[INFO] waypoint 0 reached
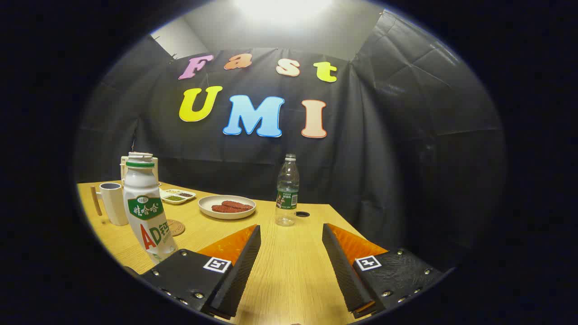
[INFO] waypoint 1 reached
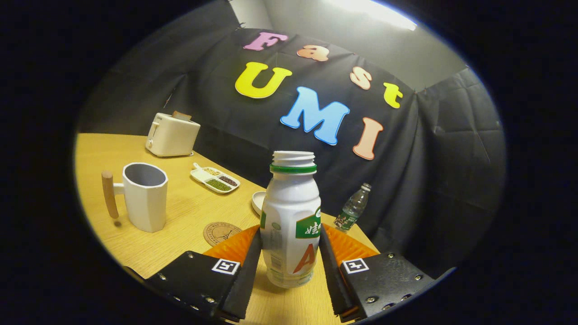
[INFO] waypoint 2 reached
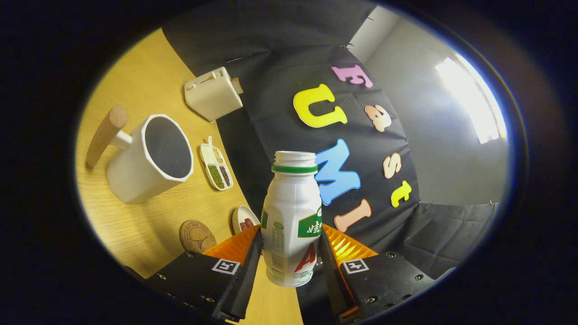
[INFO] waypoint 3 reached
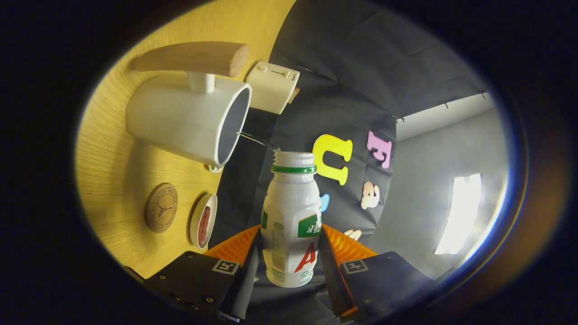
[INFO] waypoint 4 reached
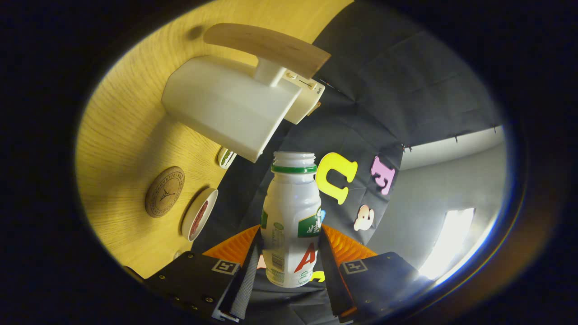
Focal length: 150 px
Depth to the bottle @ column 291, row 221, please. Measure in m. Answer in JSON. {"value_m": 0.102}
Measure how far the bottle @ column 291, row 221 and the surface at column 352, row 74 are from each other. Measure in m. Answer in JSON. {"value_m": 1.124}
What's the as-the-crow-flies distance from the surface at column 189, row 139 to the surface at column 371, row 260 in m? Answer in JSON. {"value_m": 0.322}
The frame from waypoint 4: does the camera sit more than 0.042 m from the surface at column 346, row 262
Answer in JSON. {"value": true}
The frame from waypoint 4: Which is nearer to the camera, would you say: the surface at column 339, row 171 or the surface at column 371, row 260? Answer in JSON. {"value": "surface at column 371, row 260"}
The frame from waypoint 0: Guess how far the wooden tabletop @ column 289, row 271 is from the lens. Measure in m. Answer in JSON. {"value_m": 0.202}
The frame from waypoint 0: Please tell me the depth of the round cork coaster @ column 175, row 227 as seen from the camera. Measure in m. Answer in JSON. {"value_m": 0.268}
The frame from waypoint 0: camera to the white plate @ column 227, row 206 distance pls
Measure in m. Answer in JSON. {"value_m": 0.478}
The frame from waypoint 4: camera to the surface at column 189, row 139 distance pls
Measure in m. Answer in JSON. {"value_m": 0.229}
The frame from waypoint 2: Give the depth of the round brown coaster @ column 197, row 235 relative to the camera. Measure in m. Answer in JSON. {"value_m": 0.231}
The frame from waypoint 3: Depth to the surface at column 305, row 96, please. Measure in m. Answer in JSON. {"value_m": 0.965}
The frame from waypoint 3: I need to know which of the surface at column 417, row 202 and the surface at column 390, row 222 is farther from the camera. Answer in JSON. {"value": "surface at column 390, row 222"}
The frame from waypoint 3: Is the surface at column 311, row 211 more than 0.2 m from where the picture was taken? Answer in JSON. {"value": false}
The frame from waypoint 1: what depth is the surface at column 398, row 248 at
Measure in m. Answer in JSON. {"value_m": 0.611}
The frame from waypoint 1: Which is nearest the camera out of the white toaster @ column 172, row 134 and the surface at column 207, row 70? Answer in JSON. {"value": "white toaster @ column 172, row 134"}
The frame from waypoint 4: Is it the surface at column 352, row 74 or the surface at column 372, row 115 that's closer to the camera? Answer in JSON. {"value": "surface at column 352, row 74"}
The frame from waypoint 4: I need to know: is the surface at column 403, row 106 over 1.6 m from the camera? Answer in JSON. {"value": false}
